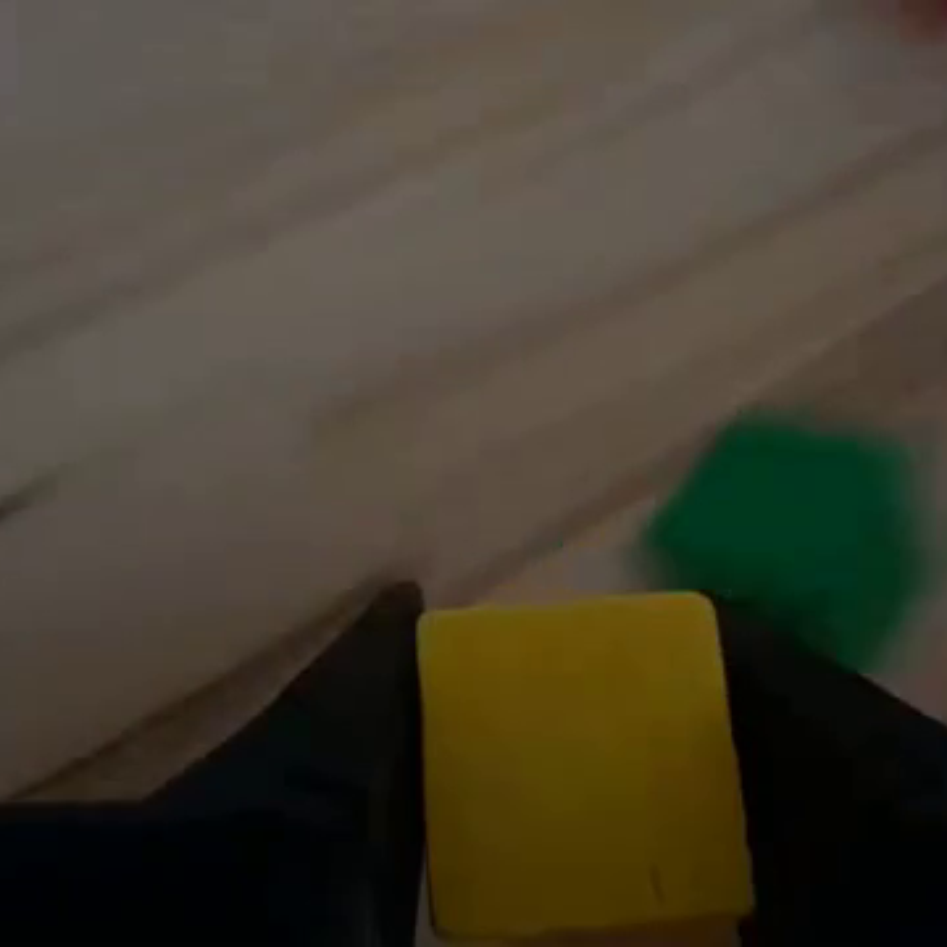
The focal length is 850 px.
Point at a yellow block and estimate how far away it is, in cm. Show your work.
Location: (574, 758)
Edges: (424, 778), (736, 757)
Size in pixels = √((736 − 424)² + (778 − 757)²) = 313 px
Actual size ≈ 3.0 cm
Distance from the camera = focal length × actual size ÷ size in pixels = 850 × 3.0 ÷ 313 = 8.1 cm
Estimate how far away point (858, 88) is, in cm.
17.6
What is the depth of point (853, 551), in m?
0.139
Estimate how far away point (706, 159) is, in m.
0.165
